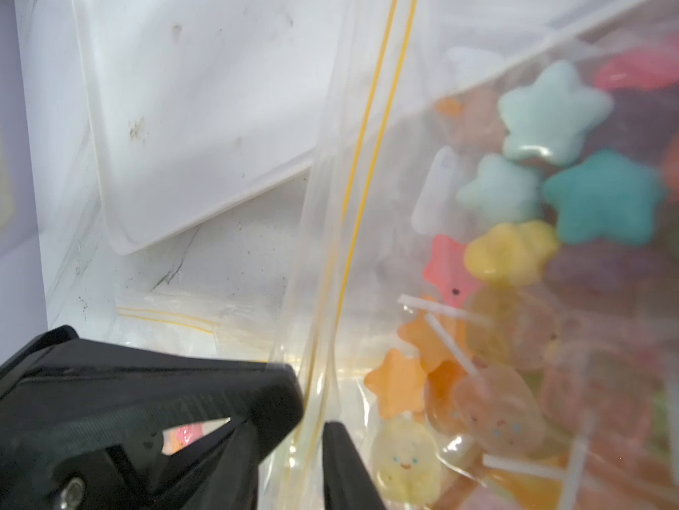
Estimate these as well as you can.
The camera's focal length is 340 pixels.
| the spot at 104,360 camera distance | 9.6 centimetres. |
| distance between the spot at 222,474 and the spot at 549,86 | 12.8 centimetres. |
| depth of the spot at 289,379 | 10.6 centimetres. |
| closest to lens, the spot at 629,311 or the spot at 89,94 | The spot at 629,311. |
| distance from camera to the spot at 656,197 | 9.0 centimetres. |
